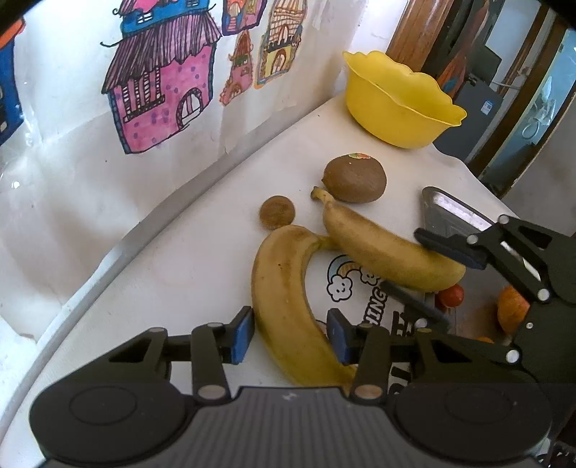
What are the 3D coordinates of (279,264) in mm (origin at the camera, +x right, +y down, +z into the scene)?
(-6, 8, 157)

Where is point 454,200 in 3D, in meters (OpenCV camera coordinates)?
(0.228, -0.069, 0.318)

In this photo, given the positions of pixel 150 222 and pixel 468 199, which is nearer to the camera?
pixel 150 222

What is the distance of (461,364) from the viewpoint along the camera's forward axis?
63 mm

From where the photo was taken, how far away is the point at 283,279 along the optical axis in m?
0.15

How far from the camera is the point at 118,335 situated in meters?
0.13

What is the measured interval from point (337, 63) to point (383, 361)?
47.2cm

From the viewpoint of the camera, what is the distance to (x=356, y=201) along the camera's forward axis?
0.825 ft

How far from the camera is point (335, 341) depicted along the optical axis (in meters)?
0.12

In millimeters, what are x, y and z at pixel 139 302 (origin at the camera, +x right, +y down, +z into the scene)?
(-98, 34, 152)

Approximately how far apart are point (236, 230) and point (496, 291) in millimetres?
309

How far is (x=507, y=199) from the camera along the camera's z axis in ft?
3.98

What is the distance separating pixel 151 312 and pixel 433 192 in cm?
34.5

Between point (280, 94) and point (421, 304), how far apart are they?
249 mm

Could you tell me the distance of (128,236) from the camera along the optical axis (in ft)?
0.51

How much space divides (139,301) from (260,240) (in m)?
0.10

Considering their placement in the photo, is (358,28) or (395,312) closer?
(395,312)

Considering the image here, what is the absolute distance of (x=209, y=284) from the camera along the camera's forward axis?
175 millimetres

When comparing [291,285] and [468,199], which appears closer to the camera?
[291,285]

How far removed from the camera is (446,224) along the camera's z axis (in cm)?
29.7

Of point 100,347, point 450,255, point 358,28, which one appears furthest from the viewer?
point 358,28

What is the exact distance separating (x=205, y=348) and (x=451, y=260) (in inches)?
6.77

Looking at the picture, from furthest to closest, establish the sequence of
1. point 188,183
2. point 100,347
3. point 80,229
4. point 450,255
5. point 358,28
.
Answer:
point 358,28 → point 188,183 → point 450,255 → point 100,347 → point 80,229
